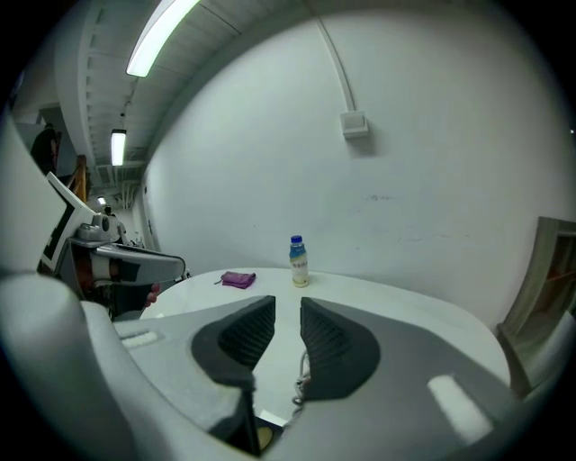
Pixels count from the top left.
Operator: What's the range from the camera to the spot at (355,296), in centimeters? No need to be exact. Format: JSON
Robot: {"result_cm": 41}
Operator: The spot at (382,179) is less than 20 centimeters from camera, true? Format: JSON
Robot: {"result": false}
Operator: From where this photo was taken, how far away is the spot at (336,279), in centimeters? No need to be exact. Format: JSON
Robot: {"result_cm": 53}
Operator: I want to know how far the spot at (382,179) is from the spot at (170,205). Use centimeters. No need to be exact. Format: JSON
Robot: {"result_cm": 197}
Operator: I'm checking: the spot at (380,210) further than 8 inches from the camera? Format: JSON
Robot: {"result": true}
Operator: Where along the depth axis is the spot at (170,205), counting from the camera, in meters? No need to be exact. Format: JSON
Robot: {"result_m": 1.32}
